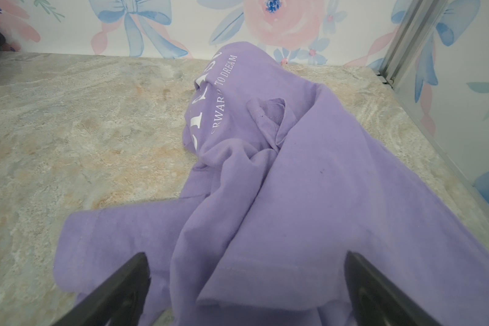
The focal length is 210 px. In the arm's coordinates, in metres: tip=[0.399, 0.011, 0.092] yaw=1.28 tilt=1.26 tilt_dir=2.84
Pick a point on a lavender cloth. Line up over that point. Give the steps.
Lavender cloth: pixel (296, 191)
Going straight down, the gripper lands at: (243, 281)
Offset right in the picture ≈ 0.038 m
Offset up in the picture ≈ 0.053 m
Picture right, in the arm's axes = (cos(yaw), sin(yaw)) = (cos(1.28), sin(1.28)) = (0.287, 0.958)
Picture up, in the arm's axes = (-sin(yaw), cos(yaw)) = (-0.958, 0.287)
Move = offset right × picture right + offset up × picture up = 0.038 × (0.287, 0.958) + 0.053 × (-0.958, 0.287) = (-0.040, 0.052) m
New position = tip + move = (0.399, 0.011) + (-0.040, 0.052) = (0.359, 0.063) m
Length of the move = √((-0.040)² + 0.052²) = 0.066 m
Lined up before the move (within 0.02 m)? 0.066 ≥ 0.02, so no
